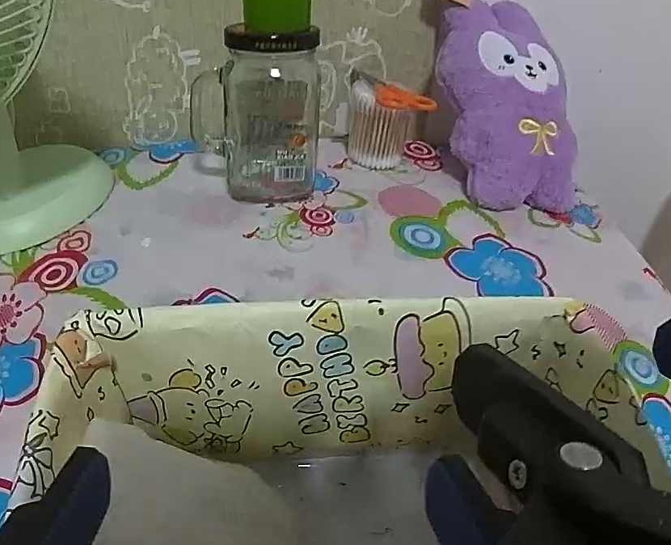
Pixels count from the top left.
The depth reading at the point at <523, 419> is 8.6 cm.
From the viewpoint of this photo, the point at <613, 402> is 15.2 cm away.
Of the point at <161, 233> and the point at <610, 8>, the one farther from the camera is the point at <610, 8>.
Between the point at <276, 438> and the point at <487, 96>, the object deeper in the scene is the point at <487, 96>.
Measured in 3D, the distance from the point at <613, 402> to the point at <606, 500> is 10.9 cm.
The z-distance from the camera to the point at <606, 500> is 6.0 cm.
